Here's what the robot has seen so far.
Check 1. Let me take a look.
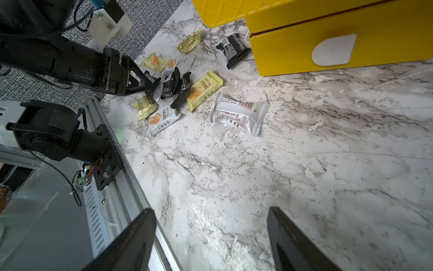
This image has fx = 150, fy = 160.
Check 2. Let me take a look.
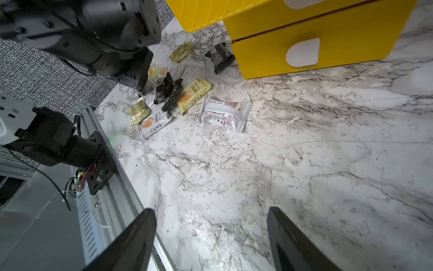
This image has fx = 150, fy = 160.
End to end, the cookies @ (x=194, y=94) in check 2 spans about 8.0 centimetres.
